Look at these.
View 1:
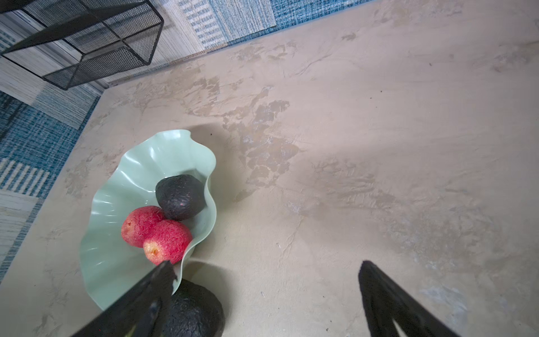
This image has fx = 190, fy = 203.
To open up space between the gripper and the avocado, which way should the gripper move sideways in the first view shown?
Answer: right
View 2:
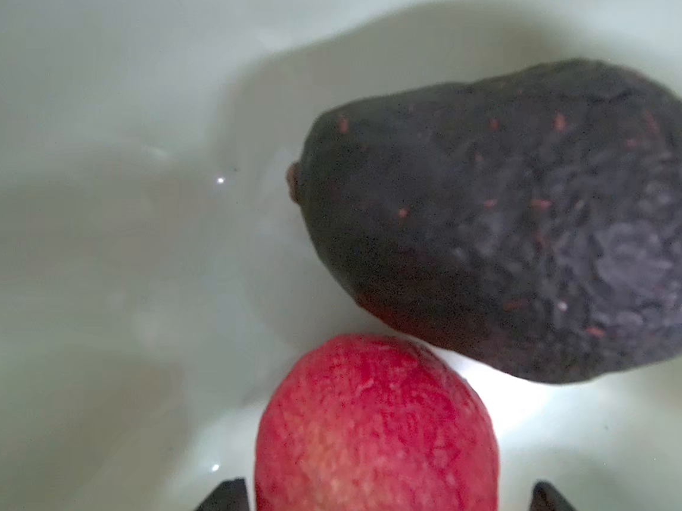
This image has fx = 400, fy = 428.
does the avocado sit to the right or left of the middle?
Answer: right
